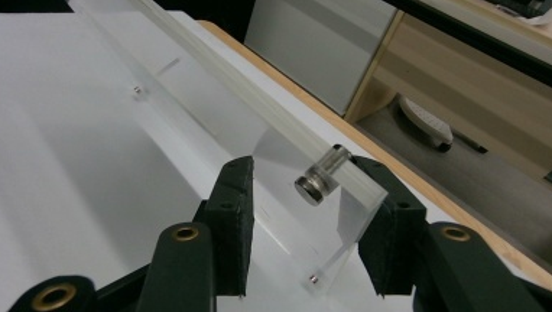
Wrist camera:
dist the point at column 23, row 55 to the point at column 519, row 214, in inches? They're about 77 in apart.
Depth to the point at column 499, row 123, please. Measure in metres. It's roughly 1.20 m from the lens.
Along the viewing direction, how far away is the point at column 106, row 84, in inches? It's roughly 15 in from the lens.
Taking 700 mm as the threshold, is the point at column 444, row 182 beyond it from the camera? yes
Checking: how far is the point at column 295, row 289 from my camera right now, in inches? The depth is 10 in.
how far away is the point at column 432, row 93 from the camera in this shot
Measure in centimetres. Around 132 cm.
